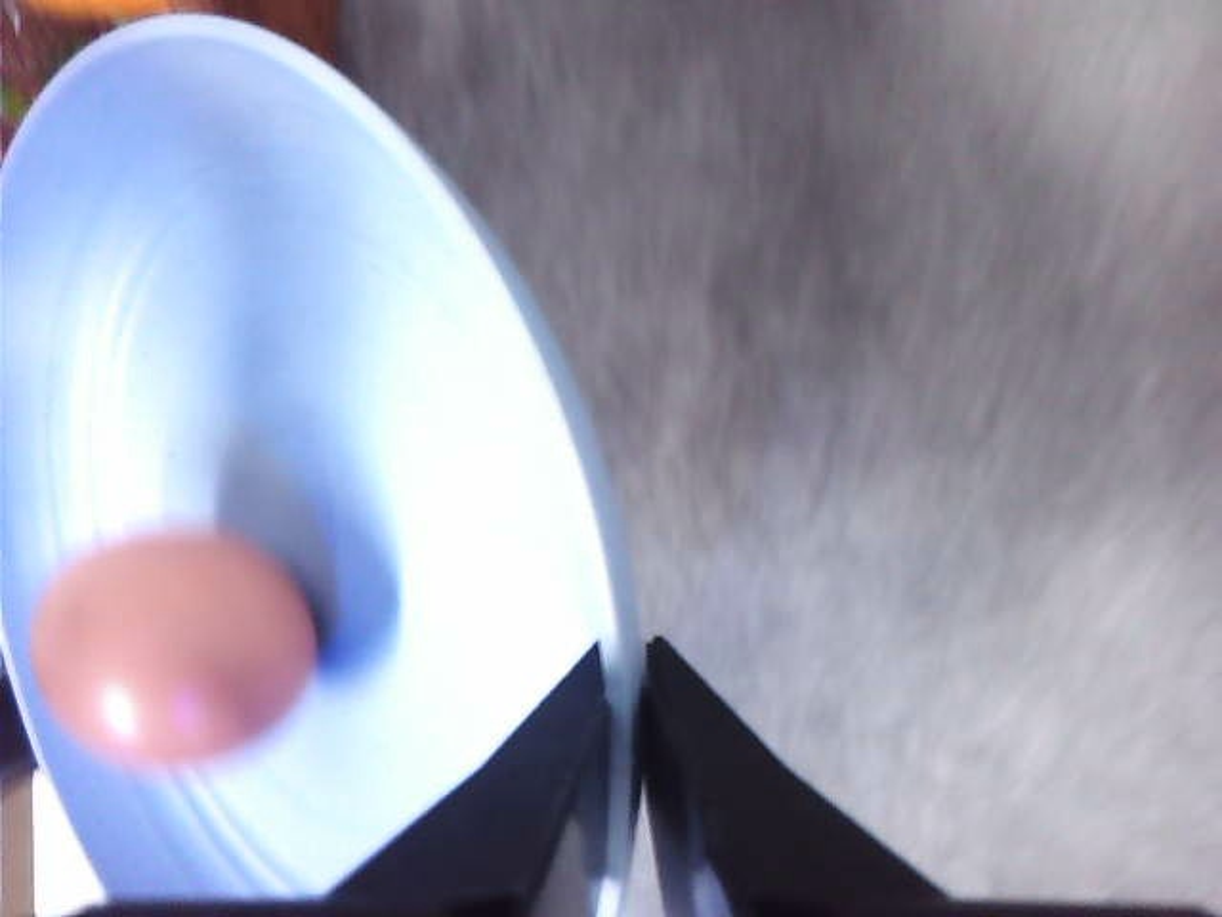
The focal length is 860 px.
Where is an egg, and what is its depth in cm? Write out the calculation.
Location: (172, 650)
Opposite edges: (157, 531), (193, 767)
Span in the image = √((193 - 157)² + (767 - 531)²) = 239 px
Physical span ≈ 4.7 cm
Depth = focal length · physical span / span in the image = 860 · 4.7 / 239 = 16.9 cm
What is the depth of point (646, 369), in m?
0.22
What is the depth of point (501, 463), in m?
0.14
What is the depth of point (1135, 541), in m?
0.15
